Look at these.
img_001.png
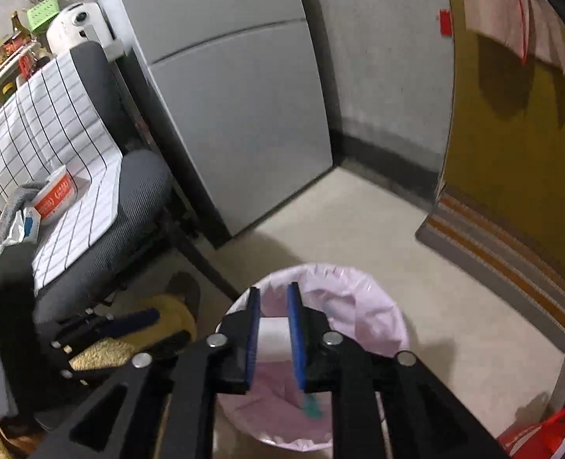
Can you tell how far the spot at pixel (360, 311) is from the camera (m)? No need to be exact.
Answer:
0.32 metres
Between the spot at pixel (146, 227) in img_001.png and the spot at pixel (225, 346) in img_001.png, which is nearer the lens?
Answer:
the spot at pixel (225, 346) in img_001.png
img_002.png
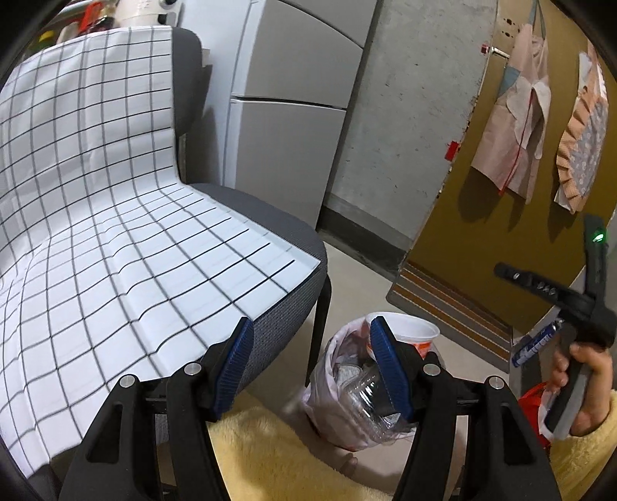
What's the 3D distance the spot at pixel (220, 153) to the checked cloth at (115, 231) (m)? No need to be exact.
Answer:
0.35 metres
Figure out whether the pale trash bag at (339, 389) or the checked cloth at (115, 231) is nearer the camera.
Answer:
the checked cloth
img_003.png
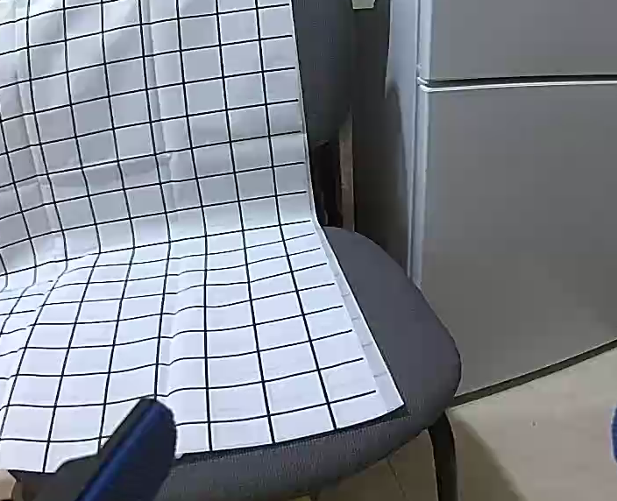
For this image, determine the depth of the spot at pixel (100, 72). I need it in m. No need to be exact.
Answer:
0.57 metres
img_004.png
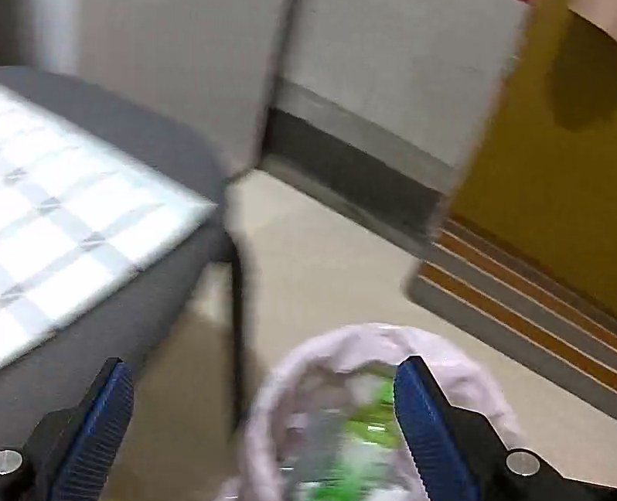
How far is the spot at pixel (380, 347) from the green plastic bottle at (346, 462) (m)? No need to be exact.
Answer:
0.14 metres
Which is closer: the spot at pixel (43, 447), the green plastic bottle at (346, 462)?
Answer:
the spot at pixel (43, 447)
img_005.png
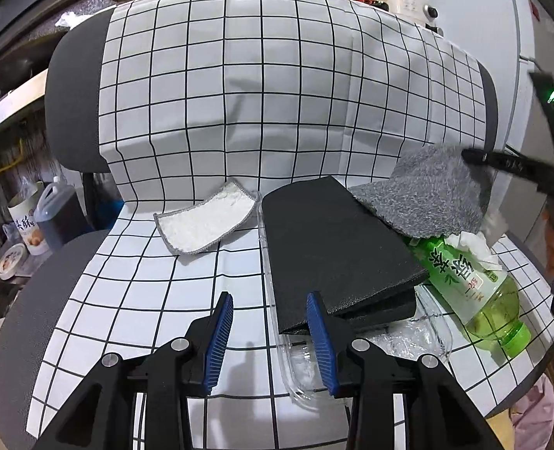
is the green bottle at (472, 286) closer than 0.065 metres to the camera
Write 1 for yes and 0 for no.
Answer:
0
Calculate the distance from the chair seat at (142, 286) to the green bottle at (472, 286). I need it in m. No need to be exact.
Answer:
0.30 metres
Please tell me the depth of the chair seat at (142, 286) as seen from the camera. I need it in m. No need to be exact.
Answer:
0.21 metres
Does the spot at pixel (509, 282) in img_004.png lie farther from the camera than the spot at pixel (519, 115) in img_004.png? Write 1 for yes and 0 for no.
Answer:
1
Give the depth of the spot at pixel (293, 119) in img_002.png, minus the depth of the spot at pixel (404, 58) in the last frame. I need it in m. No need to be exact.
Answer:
0.28 metres
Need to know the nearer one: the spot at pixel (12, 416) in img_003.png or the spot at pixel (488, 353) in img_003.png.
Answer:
the spot at pixel (12, 416) in img_003.png
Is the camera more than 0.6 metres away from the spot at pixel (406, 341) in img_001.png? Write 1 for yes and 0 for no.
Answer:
0
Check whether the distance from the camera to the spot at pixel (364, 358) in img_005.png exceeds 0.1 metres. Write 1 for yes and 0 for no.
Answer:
0
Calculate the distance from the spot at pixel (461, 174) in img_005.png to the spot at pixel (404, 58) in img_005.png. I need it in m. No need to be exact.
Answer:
0.22 metres
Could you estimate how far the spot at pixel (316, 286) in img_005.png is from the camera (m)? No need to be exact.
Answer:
0.15 metres
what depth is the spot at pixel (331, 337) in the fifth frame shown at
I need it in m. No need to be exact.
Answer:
0.08 metres
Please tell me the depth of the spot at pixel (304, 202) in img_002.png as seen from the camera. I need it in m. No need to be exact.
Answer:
0.86 metres
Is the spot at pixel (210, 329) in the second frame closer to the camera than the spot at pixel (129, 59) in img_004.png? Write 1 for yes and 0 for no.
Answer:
1
